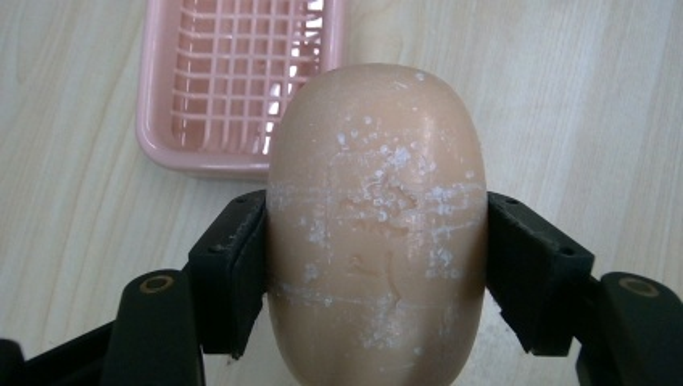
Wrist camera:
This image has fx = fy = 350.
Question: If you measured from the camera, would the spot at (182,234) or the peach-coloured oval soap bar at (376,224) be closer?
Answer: The peach-coloured oval soap bar at (376,224).

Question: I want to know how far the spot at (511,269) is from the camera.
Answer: Roughly 7.8 cm.

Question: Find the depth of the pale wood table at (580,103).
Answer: Roughly 17.0 cm.

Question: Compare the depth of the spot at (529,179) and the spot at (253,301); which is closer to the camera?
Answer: The spot at (253,301).

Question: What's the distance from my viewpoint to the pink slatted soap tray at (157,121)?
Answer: Roughly 14.8 cm.

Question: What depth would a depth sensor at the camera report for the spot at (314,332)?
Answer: Roughly 7.6 cm.

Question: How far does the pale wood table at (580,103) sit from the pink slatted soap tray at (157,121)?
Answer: Roughly 19.8 cm.

